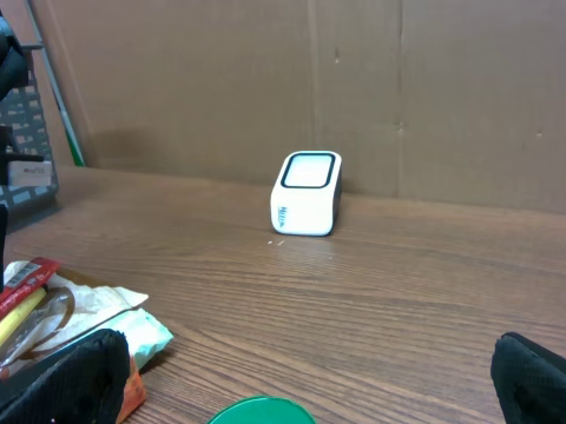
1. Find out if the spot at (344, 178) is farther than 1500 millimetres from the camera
No.
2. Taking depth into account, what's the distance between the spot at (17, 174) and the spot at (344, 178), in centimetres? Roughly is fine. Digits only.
47
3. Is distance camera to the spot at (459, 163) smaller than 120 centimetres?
Yes.
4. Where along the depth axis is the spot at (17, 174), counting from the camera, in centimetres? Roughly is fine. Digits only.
35
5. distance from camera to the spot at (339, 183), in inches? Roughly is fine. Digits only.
22
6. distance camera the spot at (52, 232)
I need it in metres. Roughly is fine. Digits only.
0.65
